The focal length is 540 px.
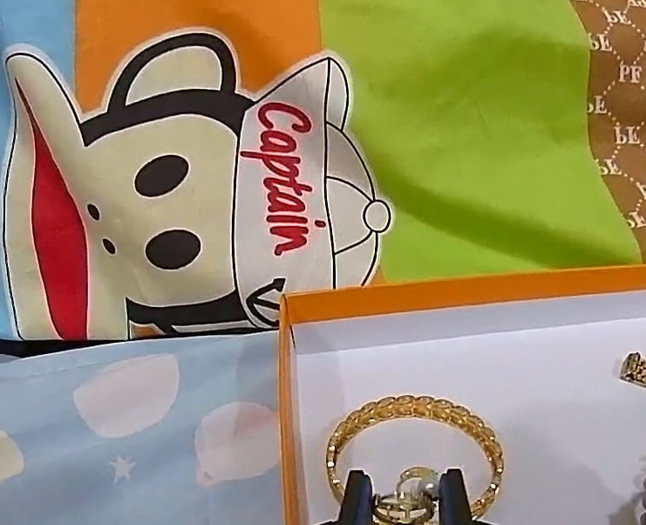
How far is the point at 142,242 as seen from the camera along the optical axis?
24.6cm

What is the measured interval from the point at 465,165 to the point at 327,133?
74 millimetres

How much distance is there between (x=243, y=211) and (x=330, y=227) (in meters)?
0.04

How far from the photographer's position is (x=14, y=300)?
26.8 cm

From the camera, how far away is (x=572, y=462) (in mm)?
162

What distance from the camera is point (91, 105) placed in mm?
240

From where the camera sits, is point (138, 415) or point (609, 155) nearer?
point (138, 415)

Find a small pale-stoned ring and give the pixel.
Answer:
(413, 487)

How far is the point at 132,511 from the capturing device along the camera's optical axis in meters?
0.16

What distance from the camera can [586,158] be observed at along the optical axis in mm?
277

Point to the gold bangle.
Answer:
[413, 429]

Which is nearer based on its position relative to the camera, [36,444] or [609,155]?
[36,444]

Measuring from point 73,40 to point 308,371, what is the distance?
203mm

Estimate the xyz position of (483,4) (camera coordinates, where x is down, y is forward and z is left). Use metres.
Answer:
(-0.144, 0.261, -0.081)

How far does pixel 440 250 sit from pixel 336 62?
4.45 inches

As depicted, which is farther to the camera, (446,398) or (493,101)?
(493,101)

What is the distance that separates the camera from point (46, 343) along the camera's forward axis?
272 millimetres

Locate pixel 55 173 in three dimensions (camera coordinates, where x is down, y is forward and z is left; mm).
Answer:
(-51, 258, 143)

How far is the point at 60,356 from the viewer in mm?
253
